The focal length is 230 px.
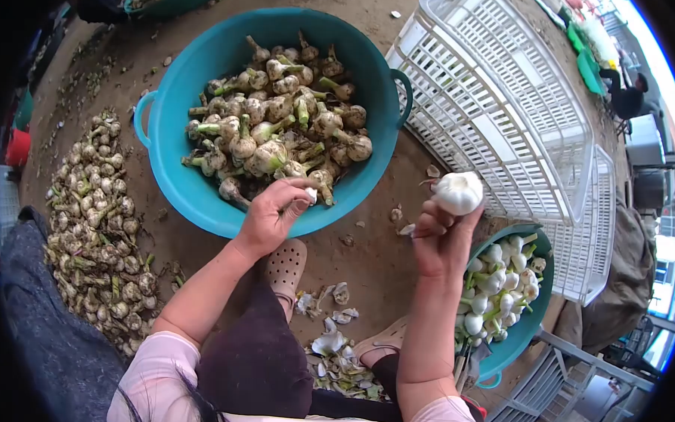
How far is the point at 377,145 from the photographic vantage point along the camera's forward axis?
458 millimetres

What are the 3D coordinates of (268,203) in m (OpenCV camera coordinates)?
(-0.089, -0.009, 0.290)

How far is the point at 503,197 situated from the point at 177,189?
0.807 metres

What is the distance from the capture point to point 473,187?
224 millimetres

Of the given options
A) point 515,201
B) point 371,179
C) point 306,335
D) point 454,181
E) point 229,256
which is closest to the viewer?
point 454,181

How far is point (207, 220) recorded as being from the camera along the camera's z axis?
0.403 meters

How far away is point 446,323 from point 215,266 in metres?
0.327

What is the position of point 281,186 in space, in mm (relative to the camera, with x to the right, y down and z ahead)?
(-76, -33, 309)

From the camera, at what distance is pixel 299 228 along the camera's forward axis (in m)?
0.414

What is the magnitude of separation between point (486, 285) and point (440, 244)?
40.8 cm

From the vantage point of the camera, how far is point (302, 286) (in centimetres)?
60.1

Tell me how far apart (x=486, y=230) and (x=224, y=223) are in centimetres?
78.9

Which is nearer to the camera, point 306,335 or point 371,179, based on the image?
point 371,179

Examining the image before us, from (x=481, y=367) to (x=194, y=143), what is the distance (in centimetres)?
124.6

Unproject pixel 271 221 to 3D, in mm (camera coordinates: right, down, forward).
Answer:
(-85, 14, 293)

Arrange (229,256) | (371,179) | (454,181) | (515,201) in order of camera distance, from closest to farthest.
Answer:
1. (454,181)
2. (229,256)
3. (371,179)
4. (515,201)

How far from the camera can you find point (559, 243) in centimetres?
58.9

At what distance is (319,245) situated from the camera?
601 millimetres

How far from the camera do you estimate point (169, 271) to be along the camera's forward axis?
55.7cm

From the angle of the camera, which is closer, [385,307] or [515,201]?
[515,201]

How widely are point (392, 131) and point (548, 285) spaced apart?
82.7cm

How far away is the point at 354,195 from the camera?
1.433ft

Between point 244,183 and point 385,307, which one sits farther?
point 385,307
